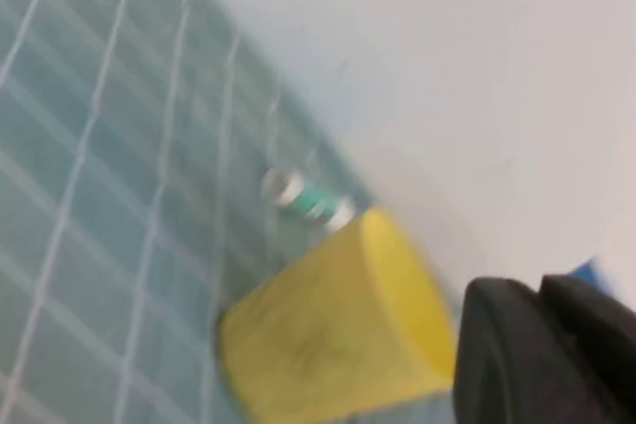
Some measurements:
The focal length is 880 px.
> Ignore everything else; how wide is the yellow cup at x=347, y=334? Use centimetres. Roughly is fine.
About 7 cm
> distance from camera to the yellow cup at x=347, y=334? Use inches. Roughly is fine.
About 14 in
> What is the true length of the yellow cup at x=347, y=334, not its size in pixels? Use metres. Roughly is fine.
About 0.10 m
